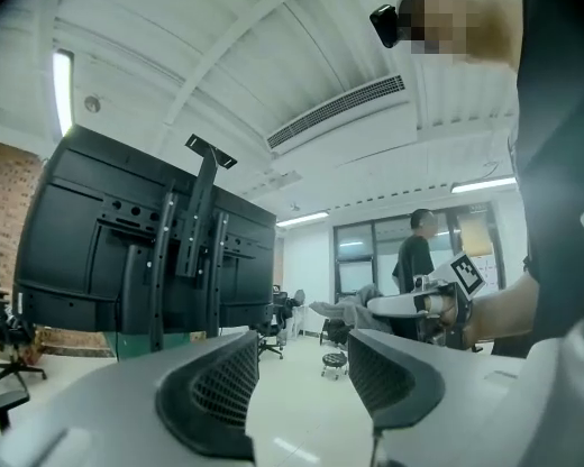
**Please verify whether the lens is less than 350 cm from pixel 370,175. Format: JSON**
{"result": true}

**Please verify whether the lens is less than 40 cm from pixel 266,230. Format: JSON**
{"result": false}

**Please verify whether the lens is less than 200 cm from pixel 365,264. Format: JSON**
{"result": false}

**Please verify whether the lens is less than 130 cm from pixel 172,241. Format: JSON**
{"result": true}

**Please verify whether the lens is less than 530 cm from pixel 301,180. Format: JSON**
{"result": true}

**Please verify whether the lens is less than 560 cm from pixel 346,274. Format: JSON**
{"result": true}

